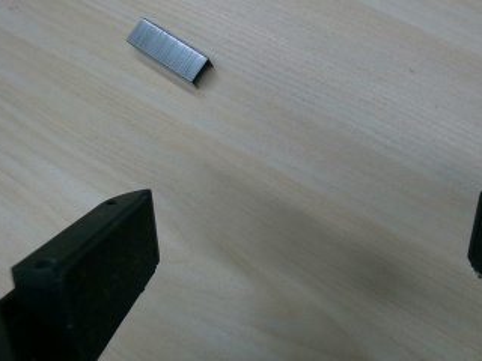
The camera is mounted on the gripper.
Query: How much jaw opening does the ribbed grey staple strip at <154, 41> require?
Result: 13 mm.
